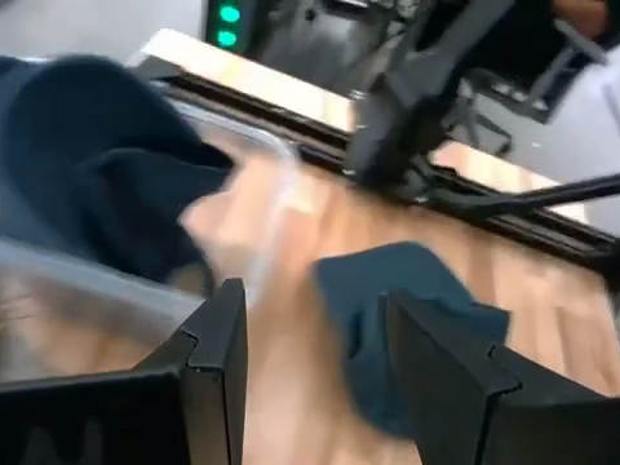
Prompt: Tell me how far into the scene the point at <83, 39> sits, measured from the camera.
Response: Around 175.0 cm.

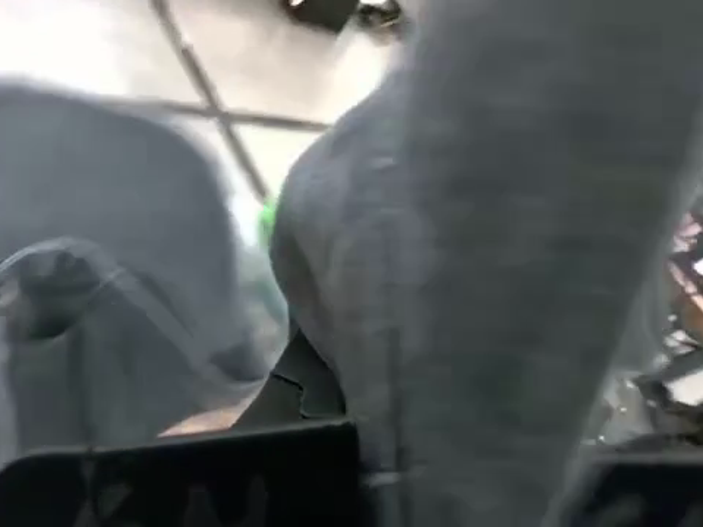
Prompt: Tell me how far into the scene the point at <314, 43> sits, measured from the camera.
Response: Around 291.9 cm.

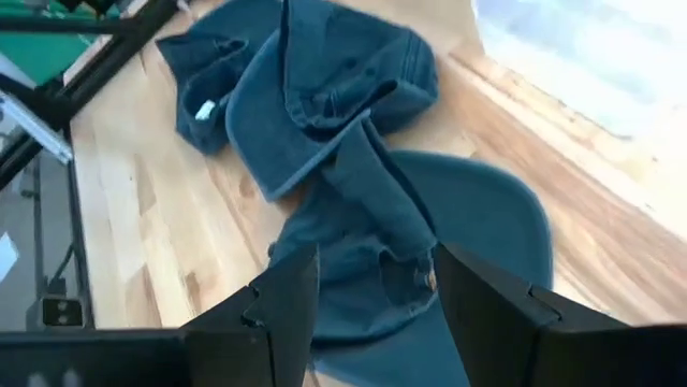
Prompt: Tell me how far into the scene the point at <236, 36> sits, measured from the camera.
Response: Around 44.7 cm.

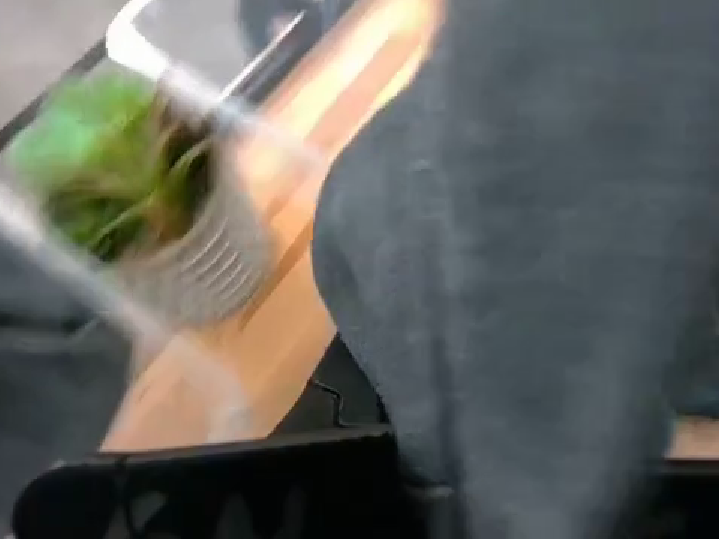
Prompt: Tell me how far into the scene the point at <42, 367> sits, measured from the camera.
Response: Around 31.3 cm.

